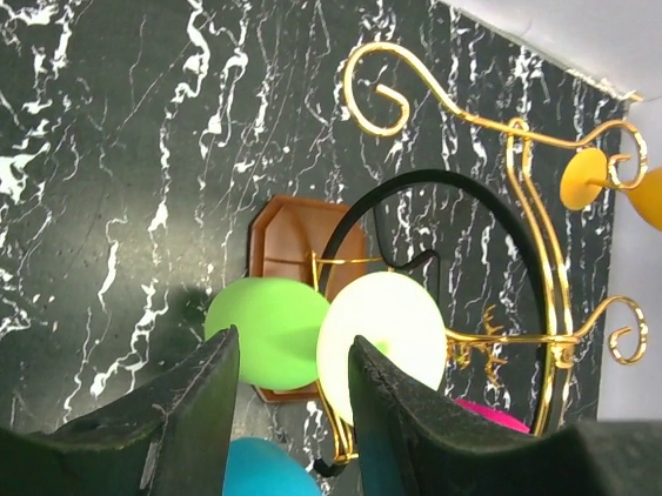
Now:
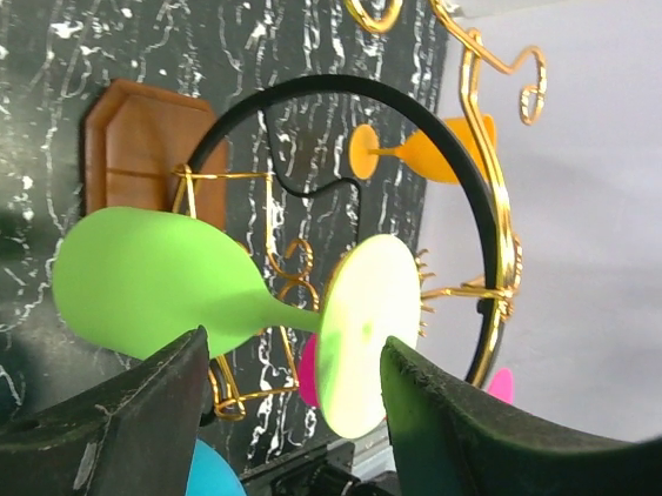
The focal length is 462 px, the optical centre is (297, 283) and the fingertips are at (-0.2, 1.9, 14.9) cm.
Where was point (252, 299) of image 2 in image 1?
[305, 333]
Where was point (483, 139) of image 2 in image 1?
[530, 205]
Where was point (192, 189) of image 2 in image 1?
[317, 270]
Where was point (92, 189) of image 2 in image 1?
[252, 273]
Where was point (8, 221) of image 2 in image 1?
[195, 295]
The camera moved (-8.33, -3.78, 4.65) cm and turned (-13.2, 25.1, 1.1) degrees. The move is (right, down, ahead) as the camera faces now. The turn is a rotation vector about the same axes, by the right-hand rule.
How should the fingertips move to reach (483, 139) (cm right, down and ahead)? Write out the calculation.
Same point in image 1: (530, 205)
Lens distortion: small
Without the rotation = (530, 205) rotated by (13.2, -25.1, -1.1) degrees = (314, 101)
Disparity in x = 314 − 483 = -169 px
Pixels from centre = 314 − 297 = 17 px
Depth = (focal length × move right − pixels from centre × move ahead) ÷ disparity = (462 × (-8.33) − 17 × 4.65) ÷ (-169) = (-3848.46 − 79.05) ÷ (-169) = -3927.51 ÷ (-169) = 23.2 cm
Right of the camera ≈ 9.5 cm
Down from the camera ≈ -7.4 cm
Offset = (right, down, depth) − fingertips = (9.5, -7.4, 23.2) − (-0.2, 1.9, 14.9) = (9.7, -9.3, 8.3) cm
Between the fingers? no
